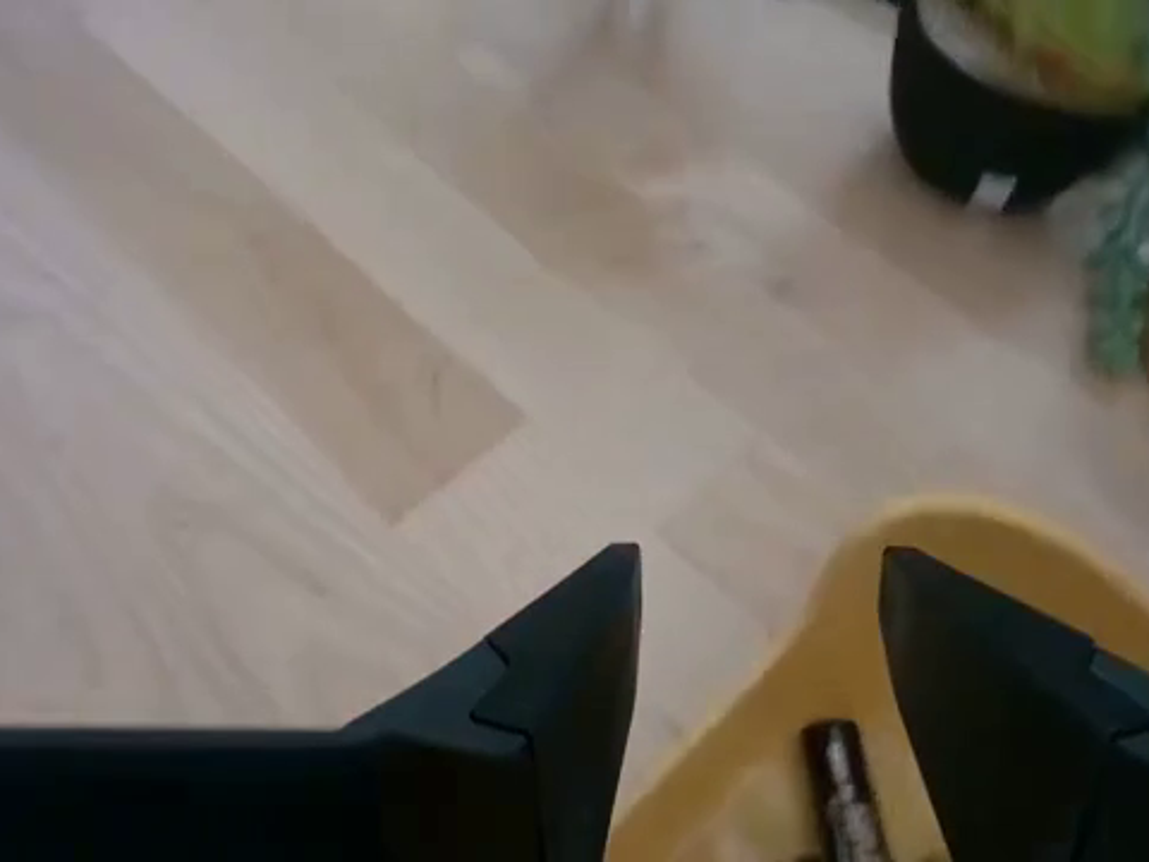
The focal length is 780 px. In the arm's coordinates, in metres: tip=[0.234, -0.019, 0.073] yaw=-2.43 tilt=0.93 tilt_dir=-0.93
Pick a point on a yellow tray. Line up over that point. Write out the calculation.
Yellow tray: at (721, 812)
Where the gripper would land: (699, 713)
Offset right in the picture ≈ 0.004 m
Offset up in the picture ≈ -0.022 m
Picture right, in the arm's axes = (cos(yaw), sin(yaw)) = (cos(-2.43), sin(-2.43)) = (-0.757, -0.653)
Picture up, in the arm's axes = (-sin(yaw), cos(yaw)) = (0.653, -0.757)
Move = offset right × picture right + offset up × picture up = 0.004 × (-0.757, -0.653) + (-0.022) × (0.653, -0.757) = (-0.017, 0.014) m
Goal = tip + move = (0.234, -0.019) + (-0.017, 0.014) = (0.217, -0.005) m
Length of the move = √((-0.017)² + 0.014²) = 0.022 m
Lined up already (within 0.02 m)? 0.022 ≥ 0.02, so no
